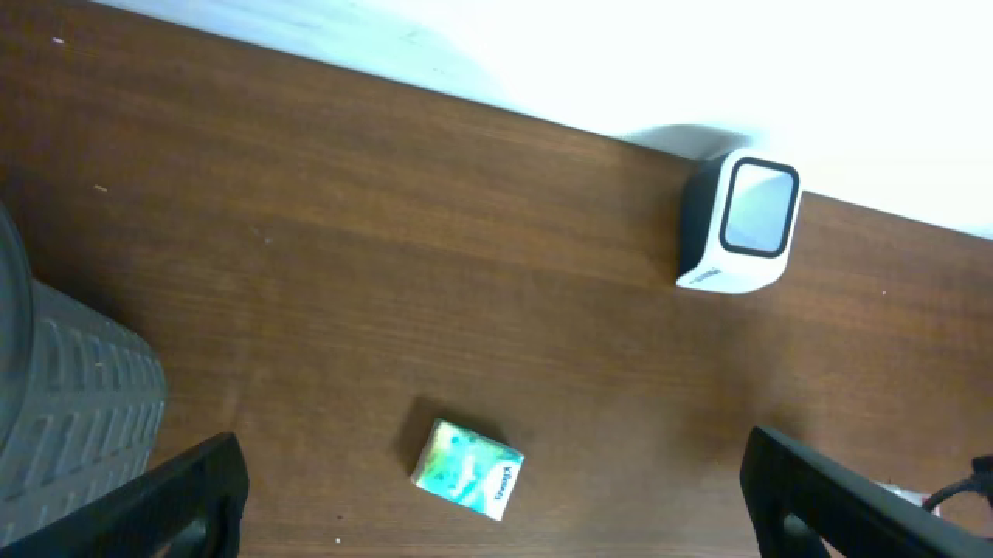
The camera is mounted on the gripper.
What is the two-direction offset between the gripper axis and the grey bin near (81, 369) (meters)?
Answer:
left: 0.184, down: 0.061
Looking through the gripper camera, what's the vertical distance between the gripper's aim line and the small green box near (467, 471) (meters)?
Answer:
down: 0.231
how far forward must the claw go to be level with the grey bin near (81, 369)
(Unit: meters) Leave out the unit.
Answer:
0.110
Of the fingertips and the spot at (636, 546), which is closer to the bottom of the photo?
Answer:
the spot at (636, 546)
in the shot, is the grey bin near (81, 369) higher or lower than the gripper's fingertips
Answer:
higher
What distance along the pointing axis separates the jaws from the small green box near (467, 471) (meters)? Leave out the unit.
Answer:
0.212
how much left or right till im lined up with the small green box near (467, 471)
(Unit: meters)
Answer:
left: 0.023
